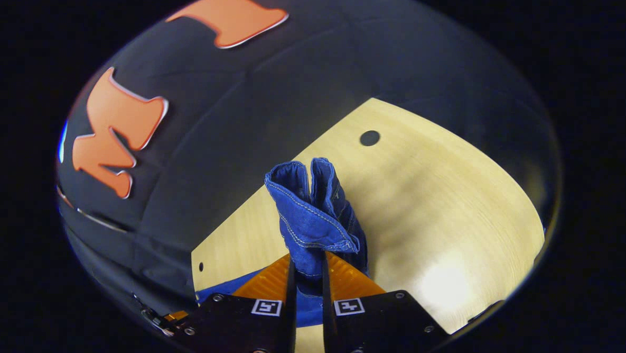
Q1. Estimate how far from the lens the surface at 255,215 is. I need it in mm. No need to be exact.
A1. 484

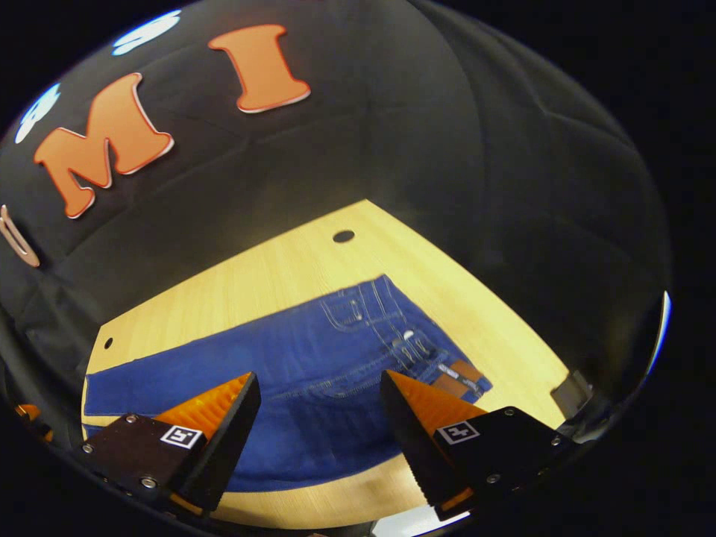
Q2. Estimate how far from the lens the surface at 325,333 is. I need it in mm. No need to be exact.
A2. 352

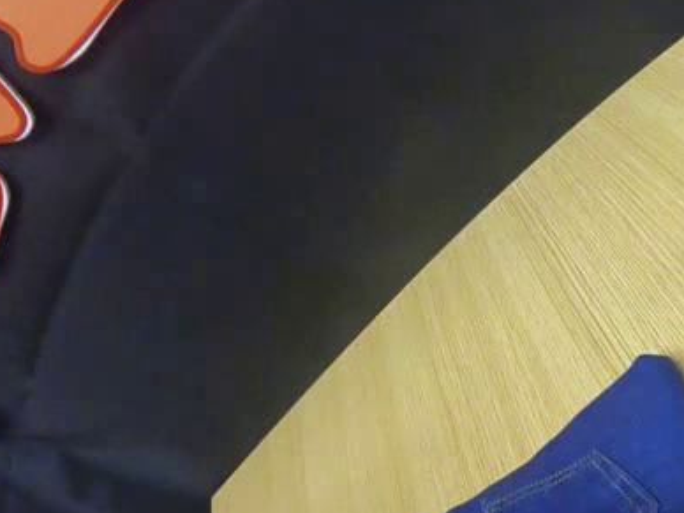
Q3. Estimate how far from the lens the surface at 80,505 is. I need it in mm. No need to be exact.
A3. 712

